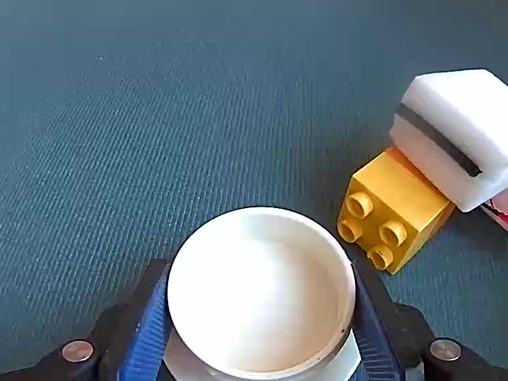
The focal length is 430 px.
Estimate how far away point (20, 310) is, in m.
0.133
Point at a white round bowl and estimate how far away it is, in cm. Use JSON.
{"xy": [262, 287], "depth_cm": 11.0}
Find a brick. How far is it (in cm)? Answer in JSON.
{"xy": [389, 211], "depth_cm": 13.9}
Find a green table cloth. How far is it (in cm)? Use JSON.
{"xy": [96, 101], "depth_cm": 21.6}
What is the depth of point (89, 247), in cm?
15.6
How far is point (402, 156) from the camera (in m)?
0.153
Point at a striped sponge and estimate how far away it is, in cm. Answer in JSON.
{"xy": [473, 138], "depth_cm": 12.5}
